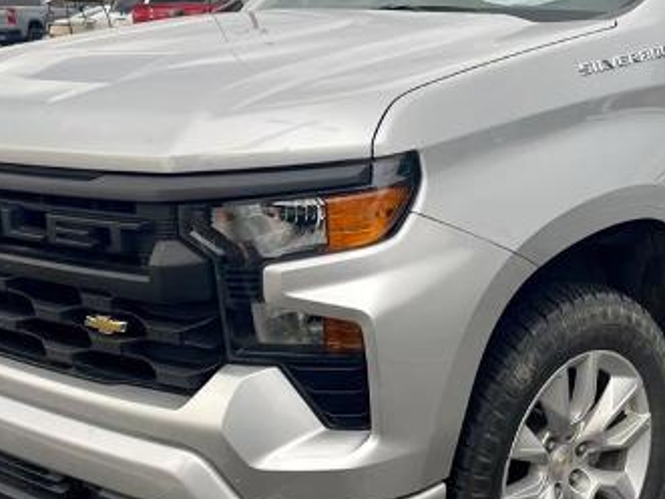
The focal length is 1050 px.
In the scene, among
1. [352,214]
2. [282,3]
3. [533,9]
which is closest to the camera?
[352,214]

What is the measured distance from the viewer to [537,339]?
2.15 meters

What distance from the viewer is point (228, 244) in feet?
6.28

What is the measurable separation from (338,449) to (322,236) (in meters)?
0.39

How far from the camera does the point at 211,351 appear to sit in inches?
77.0

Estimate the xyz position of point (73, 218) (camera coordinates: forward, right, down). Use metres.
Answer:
(2.04, -0.49, -0.06)

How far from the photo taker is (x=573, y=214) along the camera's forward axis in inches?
85.7

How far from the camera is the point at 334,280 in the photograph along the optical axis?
6.11 ft

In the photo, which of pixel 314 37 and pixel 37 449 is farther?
pixel 314 37

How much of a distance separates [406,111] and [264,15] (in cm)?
151

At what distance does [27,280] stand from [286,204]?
64cm

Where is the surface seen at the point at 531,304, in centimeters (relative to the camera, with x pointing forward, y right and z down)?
(221, 42, 12)

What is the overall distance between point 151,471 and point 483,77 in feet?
3.26

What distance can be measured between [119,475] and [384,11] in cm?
162

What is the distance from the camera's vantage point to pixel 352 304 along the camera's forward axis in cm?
185

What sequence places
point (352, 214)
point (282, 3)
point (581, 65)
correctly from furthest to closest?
point (282, 3)
point (581, 65)
point (352, 214)

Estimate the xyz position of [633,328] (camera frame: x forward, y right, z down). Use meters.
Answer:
(2.36, 0.69, 0.18)

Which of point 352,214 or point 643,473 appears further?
point 643,473

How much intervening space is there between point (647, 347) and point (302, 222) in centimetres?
98

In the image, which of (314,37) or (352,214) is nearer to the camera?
(352,214)

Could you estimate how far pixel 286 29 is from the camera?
2.85m

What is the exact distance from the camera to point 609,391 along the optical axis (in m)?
2.38

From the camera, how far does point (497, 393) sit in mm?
2078
